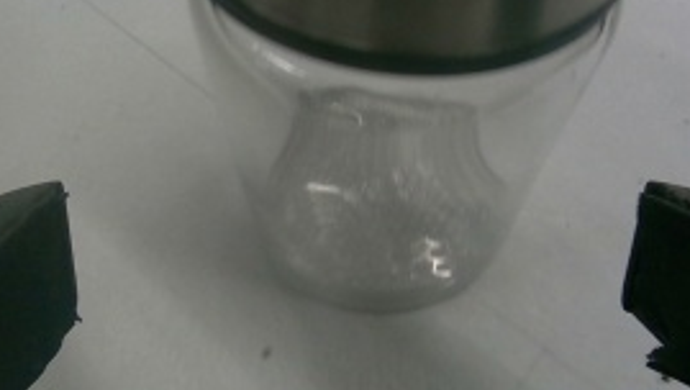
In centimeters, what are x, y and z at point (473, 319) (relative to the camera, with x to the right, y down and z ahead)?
(3.2, 3.1, 14.7)

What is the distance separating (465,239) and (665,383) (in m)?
0.06

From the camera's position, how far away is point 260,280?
15.2 centimetres

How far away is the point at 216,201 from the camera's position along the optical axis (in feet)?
0.54

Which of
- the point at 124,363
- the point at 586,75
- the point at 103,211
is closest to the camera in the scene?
the point at 124,363

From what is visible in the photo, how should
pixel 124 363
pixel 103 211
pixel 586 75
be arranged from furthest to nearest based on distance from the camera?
pixel 586 75
pixel 103 211
pixel 124 363

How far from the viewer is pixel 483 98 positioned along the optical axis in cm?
18.3

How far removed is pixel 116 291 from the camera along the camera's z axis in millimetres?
150

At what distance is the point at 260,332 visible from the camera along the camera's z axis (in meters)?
0.14

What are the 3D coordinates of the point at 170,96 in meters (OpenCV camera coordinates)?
(-0.060, -0.034, 0.186)

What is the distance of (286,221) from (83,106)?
0.09 metres

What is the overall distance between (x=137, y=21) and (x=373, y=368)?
155mm

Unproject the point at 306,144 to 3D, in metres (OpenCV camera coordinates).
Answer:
(-0.012, -0.016, 0.176)

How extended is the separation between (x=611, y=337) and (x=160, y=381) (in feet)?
0.37

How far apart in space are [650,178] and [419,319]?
81mm

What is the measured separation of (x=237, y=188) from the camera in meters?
0.17

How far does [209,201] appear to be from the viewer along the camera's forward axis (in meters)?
0.17

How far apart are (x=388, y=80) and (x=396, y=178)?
3.7 cm

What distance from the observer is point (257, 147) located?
0.17 m

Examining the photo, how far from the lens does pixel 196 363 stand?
0.461 feet

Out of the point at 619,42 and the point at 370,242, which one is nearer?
the point at 370,242

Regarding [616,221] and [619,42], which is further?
[619,42]

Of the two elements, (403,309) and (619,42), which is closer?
(403,309)
